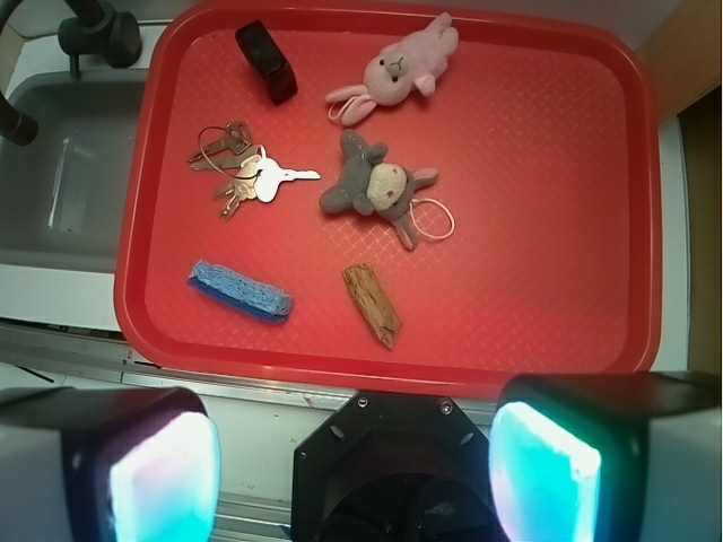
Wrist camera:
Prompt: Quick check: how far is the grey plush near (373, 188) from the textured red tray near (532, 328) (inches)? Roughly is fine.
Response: 6 inches

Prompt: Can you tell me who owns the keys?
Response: I can't tell who owns the keys from this photo.

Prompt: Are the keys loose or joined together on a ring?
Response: Joined on a ring

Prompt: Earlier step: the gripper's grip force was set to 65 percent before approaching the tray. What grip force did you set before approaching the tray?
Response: 65 percent

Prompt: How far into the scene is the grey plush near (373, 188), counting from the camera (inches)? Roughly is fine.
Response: 10 inches

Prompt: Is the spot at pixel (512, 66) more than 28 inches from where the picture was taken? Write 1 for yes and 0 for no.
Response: 0

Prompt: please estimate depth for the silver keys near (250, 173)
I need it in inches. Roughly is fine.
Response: 12 inches

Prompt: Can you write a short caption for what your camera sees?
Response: A red tray beside a sink holds two small plush toys, a bunch of keys and a few other small items.

